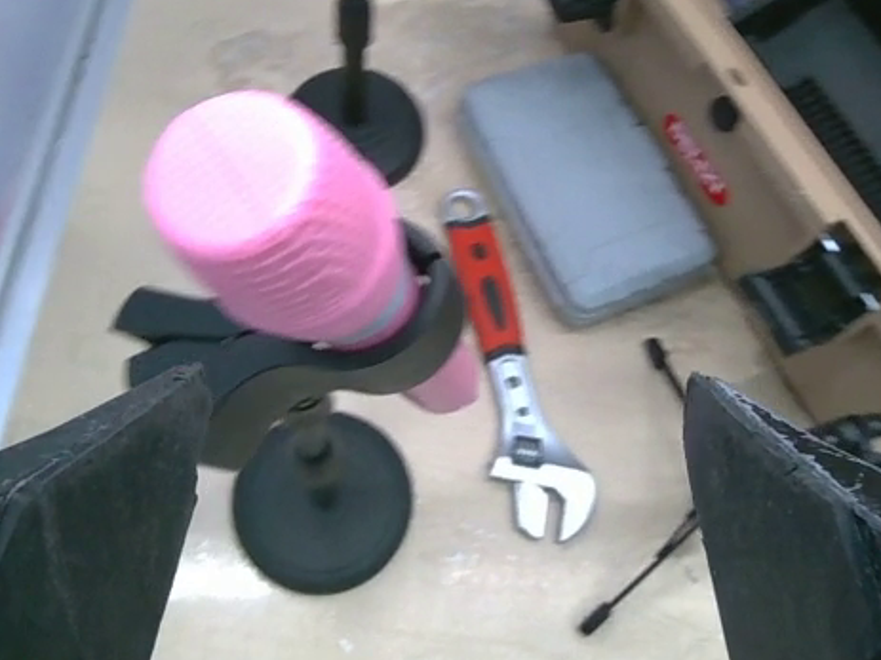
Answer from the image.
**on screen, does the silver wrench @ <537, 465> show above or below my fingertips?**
below

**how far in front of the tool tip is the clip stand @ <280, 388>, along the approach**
about 4.7 cm

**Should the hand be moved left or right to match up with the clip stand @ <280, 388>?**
left

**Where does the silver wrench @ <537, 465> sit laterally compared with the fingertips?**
right: 3.7 cm

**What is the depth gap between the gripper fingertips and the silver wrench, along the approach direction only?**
about 16.6 cm

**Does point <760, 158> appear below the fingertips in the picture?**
no

